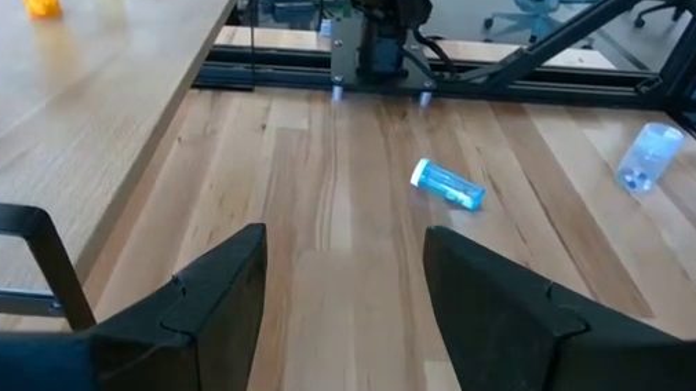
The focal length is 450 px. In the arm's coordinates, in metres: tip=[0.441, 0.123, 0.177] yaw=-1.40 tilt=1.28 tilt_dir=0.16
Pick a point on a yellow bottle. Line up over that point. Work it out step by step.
Yellow bottle: pixel (42, 7)
Going straight down, the gripper lands: below the picture
Gap right in the picture ≈ -0.206 m
Gap up in the picture ≈ 0.251 m
Picture right, in the arm's axes = (cos(yaw), sin(yaw)) = (cos(-1.40), sin(-1.40)) = (0.170, -0.985)
Picture up, in the arm's axes = (-sin(yaw), cos(yaw)) = (0.985, 0.170)
Move = gap right × picture right + gap up × picture up = -0.206 × (0.170, -0.985) + 0.251 × (0.985, 0.170) = (0.212, 0.246) m
Goal = tip + move = (0.441, 0.123) + (0.212, 0.246) = (0.653, 0.369) m
Distance to move = √(0.212² + 0.246²) = 0.325 m
Lined up to begin with (within 0.02 m)? 0.325 ≥ 0.02, so no
